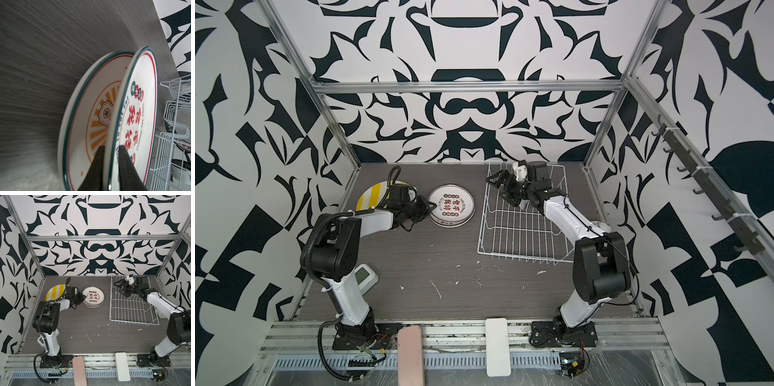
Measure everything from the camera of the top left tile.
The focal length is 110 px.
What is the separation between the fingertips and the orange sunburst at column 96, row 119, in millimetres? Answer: It's 43 mm.
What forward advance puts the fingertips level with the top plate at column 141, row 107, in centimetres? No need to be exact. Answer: It's 8 cm.
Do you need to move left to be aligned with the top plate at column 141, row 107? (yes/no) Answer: No.
